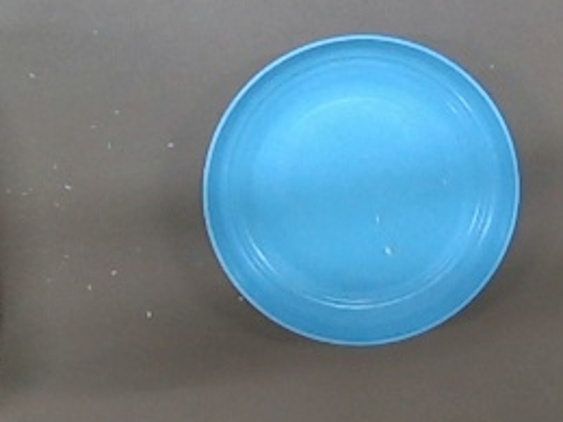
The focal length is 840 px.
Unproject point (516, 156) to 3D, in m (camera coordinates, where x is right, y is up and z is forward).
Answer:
(0.154, 0.035, 0.540)

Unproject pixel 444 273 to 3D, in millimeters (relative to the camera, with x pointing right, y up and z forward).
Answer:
(107, -41, 546)

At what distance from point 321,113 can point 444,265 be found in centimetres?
12.8

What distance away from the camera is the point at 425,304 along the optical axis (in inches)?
21.56

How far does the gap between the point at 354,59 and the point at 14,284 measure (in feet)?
0.877

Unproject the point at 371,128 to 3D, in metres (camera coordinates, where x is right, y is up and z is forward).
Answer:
(0.057, 0.052, 0.530)

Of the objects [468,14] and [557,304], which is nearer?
[468,14]

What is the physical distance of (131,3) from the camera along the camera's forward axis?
0.524 meters

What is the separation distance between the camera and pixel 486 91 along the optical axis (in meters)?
0.533

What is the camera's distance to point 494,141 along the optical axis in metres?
0.521

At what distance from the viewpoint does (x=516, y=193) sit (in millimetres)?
523

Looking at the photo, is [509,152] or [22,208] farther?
[22,208]

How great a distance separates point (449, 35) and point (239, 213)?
0.574 ft

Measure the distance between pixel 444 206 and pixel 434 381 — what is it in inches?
4.92

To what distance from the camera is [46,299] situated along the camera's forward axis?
56.7 centimetres

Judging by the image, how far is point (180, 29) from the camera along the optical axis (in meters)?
0.527

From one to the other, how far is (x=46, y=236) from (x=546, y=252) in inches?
13.03

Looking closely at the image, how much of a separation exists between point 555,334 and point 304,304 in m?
0.174

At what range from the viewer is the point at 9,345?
0.574m

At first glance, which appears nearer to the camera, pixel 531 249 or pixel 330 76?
pixel 330 76

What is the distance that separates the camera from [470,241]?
0.540 metres
